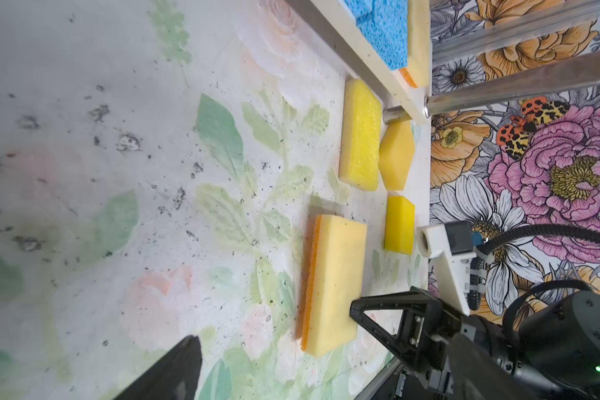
If a tag for the gripper must sit beside it facing away from the rough yellow sponge near 359,141, should it go on the gripper's right or left side?
left
Assuming identical actual sizes, which would cover more pixels: the small-looking yellow sponge near 401,210 or the blue sponge near 381,25?
the blue sponge
